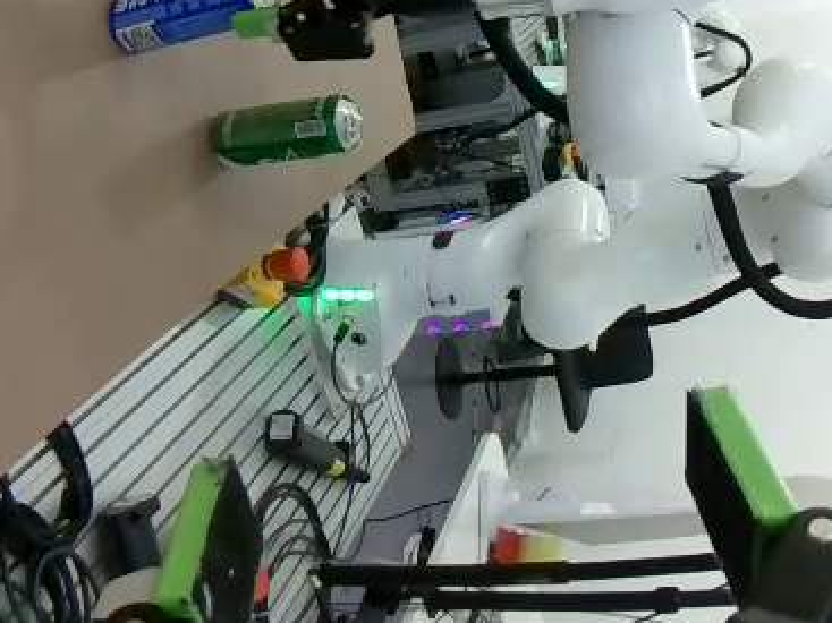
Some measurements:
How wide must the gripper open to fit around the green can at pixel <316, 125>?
It's about 4.9cm across.
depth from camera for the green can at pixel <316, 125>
Roughly 67.8cm.
